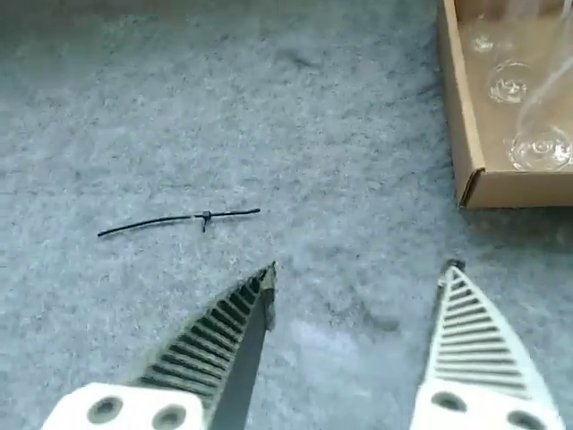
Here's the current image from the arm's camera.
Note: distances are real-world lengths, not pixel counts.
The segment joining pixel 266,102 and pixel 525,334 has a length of 20.9 centimeters.
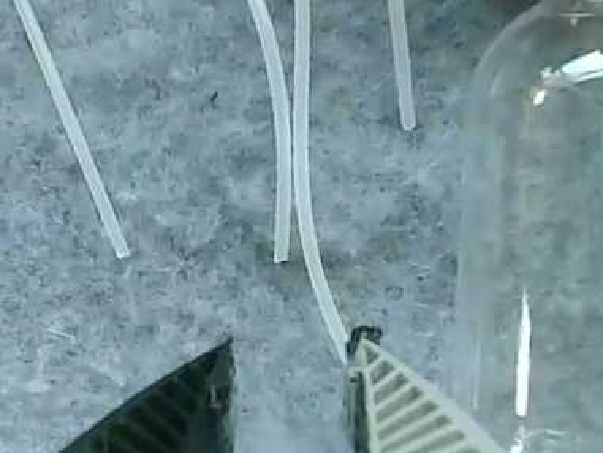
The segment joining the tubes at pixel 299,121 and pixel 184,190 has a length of 2.9 centimeters.
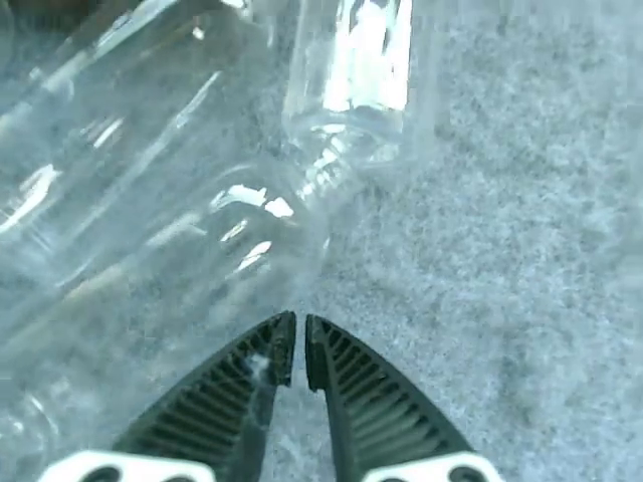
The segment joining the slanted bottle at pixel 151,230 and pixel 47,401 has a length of 5.5 centimeters.
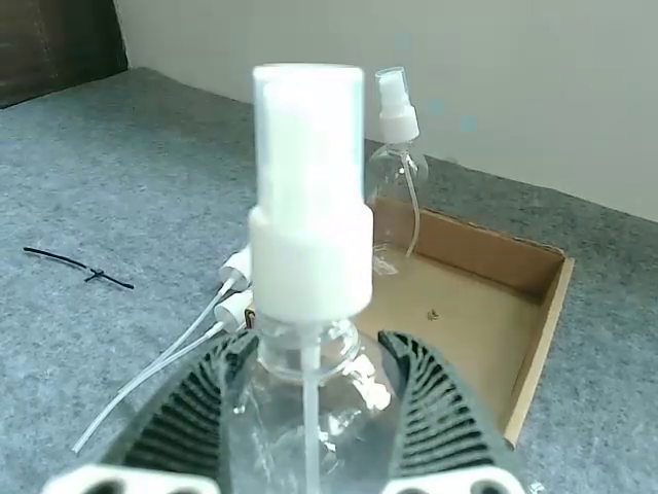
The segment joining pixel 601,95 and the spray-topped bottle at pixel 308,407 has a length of 39.5 centimeters.
